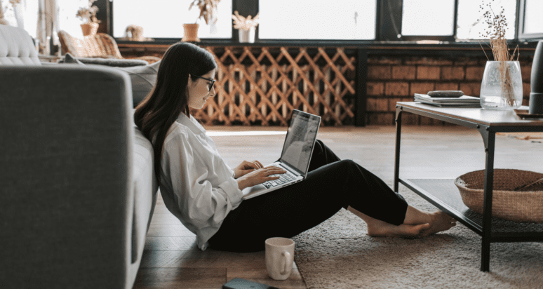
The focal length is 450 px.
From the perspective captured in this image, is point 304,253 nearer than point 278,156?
Yes

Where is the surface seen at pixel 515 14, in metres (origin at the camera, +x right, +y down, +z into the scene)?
(2.25, -1.20, 4.18)

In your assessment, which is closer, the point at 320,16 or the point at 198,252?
the point at 198,252

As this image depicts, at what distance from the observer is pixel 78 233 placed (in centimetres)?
66

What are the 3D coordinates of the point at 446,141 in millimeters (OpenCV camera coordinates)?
(1235, -22, 3210)

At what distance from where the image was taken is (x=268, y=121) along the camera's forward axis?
421 centimetres

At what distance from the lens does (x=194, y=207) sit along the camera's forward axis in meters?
1.03

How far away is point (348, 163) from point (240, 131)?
263 cm

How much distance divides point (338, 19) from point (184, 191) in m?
3.56

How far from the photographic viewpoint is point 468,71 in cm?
414

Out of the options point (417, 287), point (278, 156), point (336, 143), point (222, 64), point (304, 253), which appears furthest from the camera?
point (222, 64)

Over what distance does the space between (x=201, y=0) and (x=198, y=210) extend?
3241 millimetres

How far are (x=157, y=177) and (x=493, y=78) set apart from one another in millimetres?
1042

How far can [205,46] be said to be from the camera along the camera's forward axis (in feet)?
12.9

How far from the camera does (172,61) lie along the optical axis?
1.04 metres

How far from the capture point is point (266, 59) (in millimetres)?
4106

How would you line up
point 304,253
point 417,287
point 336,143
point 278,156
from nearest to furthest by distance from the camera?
point 417,287 → point 304,253 → point 278,156 → point 336,143

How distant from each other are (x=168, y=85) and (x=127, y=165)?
41cm

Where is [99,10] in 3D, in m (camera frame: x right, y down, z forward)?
(-1.55, -1.21, 4.09)

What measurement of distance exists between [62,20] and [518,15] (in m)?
4.06

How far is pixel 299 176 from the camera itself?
1.14m

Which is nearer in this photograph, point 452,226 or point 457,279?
point 457,279

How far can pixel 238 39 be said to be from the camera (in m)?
4.18
